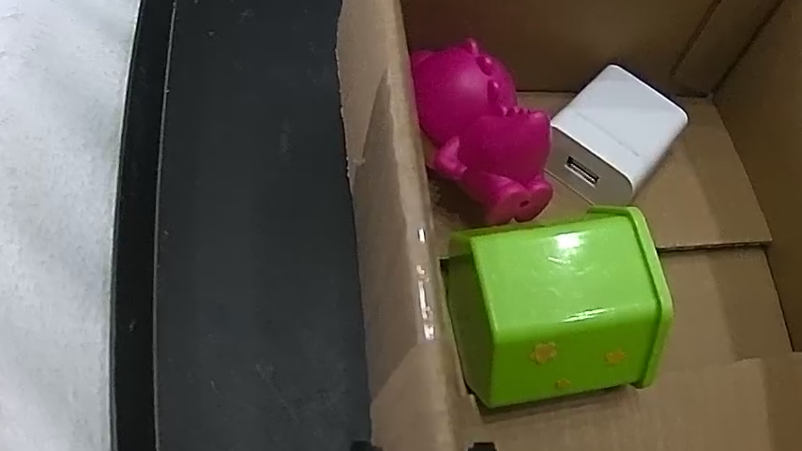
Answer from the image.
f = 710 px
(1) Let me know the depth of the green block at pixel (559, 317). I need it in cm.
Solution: Maybe 17.5cm.
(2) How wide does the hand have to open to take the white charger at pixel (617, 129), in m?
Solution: Something like 0.038m.
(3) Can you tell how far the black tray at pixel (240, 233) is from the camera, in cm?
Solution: Roughly 22.7cm from the viewpoint.
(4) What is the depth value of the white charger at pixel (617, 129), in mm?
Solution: Its depth is about 228mm.
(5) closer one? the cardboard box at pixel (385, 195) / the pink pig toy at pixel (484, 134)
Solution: Looks like the cardboard box.
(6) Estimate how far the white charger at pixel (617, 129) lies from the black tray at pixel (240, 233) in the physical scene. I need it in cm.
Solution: I'd say 13.1cm.
